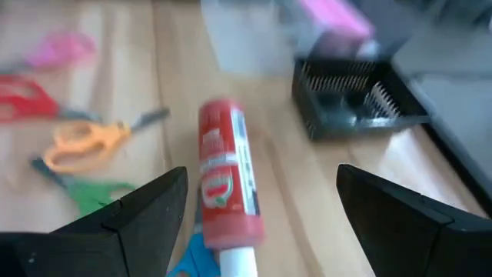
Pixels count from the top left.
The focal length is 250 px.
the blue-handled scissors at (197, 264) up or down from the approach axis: Down.
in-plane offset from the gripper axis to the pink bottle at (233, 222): 1.9 centimetres to the left, 7.1 centimetres down.
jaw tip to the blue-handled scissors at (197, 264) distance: 13.8 centimetres.
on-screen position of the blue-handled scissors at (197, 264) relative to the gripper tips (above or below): Below.
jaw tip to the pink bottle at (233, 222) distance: 9.4 centimetres.
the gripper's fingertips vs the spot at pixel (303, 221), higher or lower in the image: Higher.
